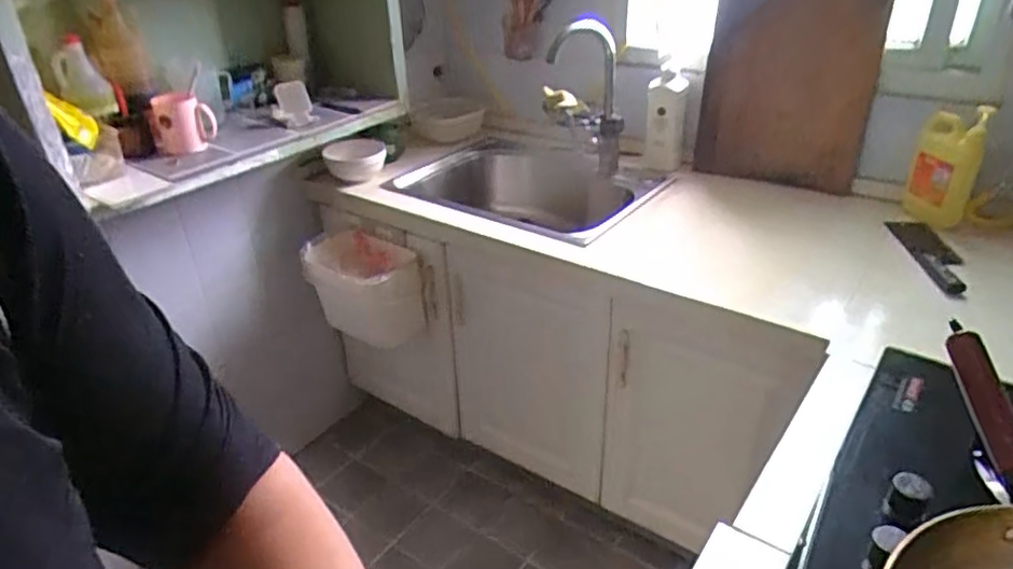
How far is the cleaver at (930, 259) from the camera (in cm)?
119.9
